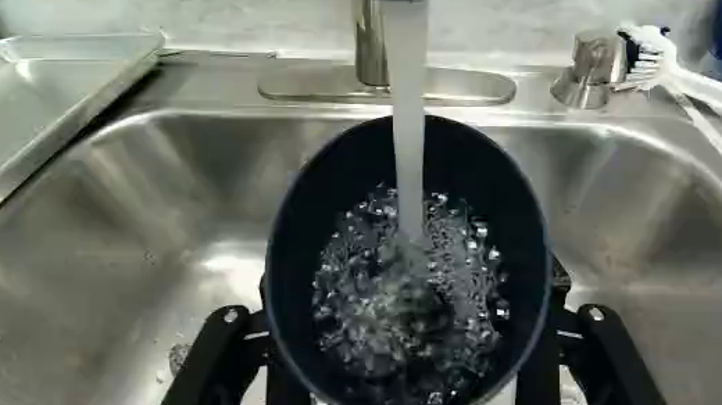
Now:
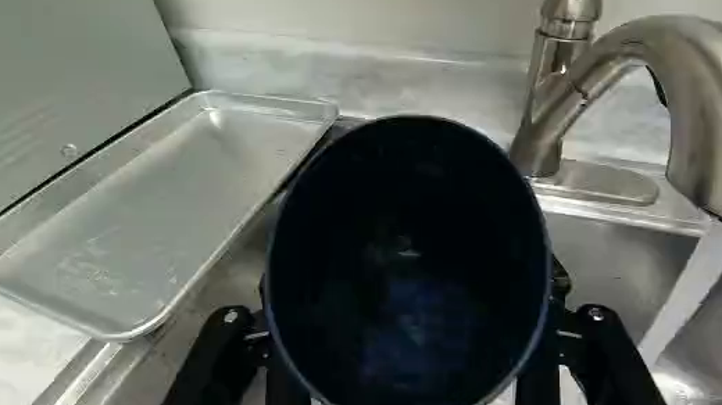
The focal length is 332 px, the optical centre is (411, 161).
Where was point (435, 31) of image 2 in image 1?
out of view
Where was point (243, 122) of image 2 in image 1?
[56, 70]
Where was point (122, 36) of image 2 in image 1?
out of view
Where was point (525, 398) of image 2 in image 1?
on the gripper
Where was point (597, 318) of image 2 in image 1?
on the gripper
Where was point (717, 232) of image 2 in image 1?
[390, 28]
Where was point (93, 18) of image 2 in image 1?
out of view
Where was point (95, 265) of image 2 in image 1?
out of view
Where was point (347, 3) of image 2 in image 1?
out of view
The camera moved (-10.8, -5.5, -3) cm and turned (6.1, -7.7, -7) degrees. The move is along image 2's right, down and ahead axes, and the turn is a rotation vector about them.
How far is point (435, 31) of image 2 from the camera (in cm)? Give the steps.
Same point in image 1: out of view, so can't triangulate
Depth by eye ≈ 41.1 cm
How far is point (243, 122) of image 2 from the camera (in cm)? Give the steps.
Same point in image 1: (56, 70)
Lens distortion: too large to triangulate
Depth by eye ≈ 47.2 cm
